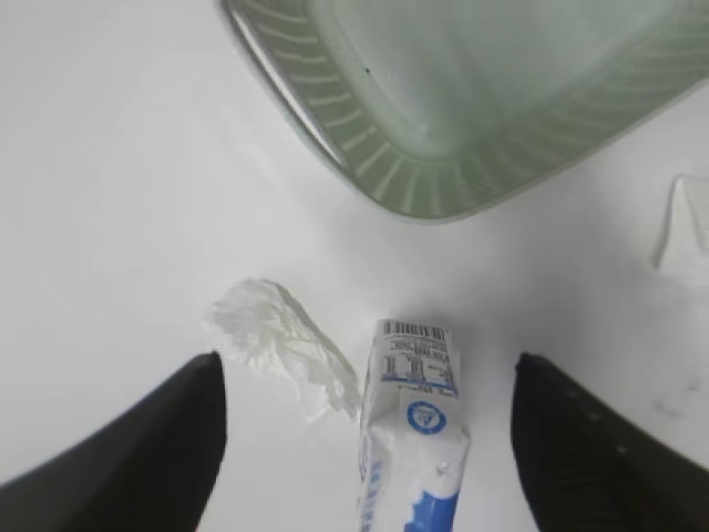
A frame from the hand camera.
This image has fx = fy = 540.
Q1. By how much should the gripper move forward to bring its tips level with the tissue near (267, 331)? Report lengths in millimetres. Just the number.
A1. 143

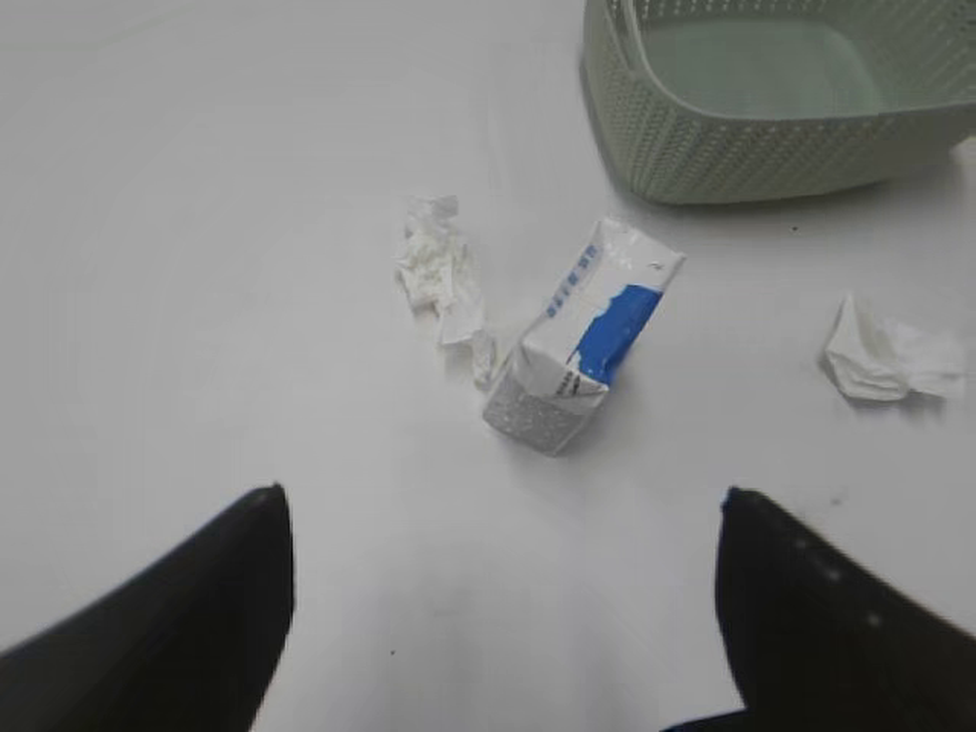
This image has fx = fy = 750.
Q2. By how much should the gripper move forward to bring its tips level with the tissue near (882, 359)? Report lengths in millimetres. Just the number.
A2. 245

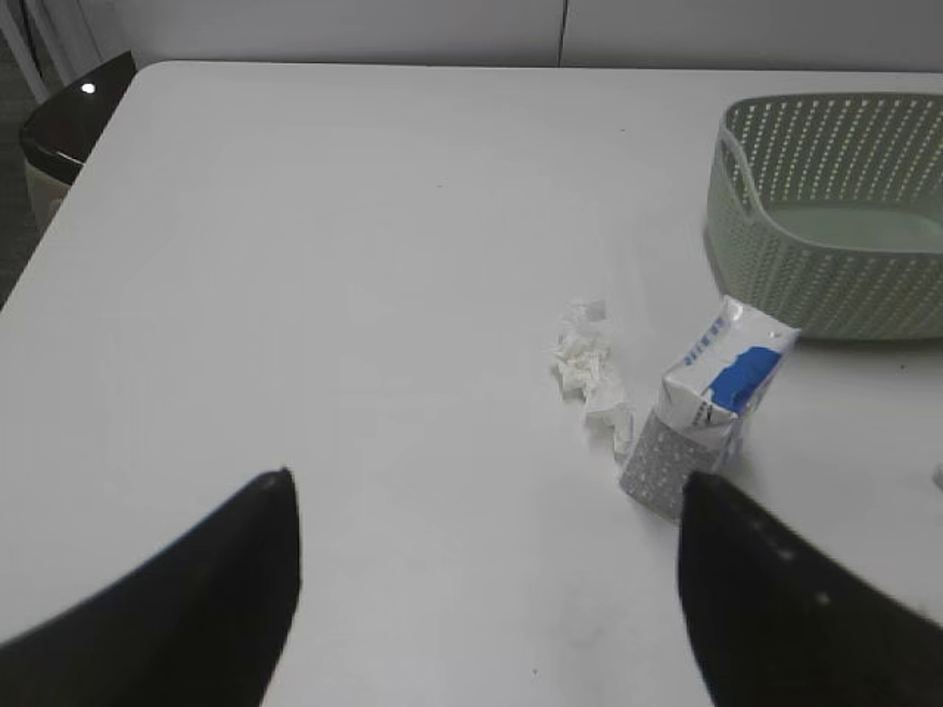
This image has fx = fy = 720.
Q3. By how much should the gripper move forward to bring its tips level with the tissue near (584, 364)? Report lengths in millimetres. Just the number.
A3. 294

